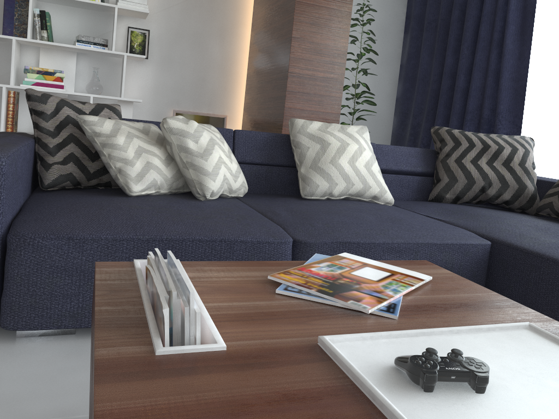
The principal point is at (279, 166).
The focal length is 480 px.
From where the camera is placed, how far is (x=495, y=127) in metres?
3.71

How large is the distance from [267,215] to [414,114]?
3.20 meters

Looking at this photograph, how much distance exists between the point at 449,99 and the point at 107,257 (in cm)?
364

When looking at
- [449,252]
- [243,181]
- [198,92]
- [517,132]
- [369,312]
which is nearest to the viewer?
[369,312]

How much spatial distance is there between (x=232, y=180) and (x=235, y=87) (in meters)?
2.57

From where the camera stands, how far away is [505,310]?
36.1 inches

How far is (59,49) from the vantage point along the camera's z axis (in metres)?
3.93

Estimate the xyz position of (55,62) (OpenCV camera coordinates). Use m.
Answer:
(-1.83, -0.85, 3.94)

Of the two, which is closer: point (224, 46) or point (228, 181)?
point (228, 181)

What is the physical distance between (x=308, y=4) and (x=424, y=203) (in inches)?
67.4

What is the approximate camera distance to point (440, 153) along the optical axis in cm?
277

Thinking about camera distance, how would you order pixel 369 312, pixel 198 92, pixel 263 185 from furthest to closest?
pixel 198 92
pixel 263 185
pixel 369 312

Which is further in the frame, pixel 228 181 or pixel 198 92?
pixel 198 92

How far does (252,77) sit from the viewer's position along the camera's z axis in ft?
13.9

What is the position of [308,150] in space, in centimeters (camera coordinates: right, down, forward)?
(14, -8, 231)

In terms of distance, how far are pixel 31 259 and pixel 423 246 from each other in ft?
4.09

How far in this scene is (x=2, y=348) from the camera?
4.10 feet

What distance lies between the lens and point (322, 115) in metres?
3.59

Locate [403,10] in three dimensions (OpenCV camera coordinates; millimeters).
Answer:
(1268, -1598, 4922)

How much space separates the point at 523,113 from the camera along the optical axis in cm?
353

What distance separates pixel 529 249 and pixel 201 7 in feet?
11.5

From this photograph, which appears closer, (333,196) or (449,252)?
(449,252)

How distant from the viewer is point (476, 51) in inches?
155
